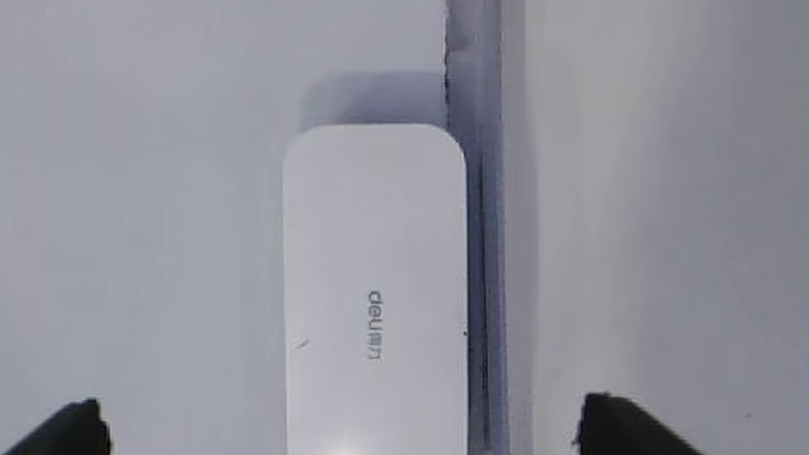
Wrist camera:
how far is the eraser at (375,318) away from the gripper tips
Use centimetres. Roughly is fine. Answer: ~15 centimetres
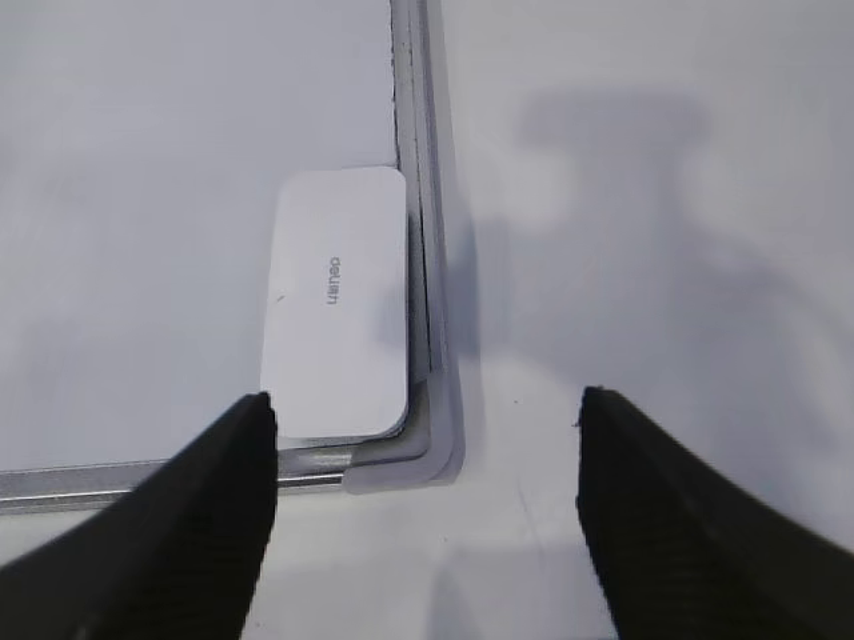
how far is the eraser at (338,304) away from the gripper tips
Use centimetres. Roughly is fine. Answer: ~17 centimetres
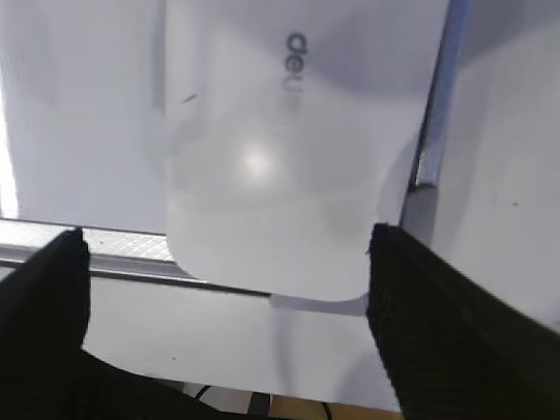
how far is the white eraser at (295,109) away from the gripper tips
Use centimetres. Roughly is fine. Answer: ~4 centimetres
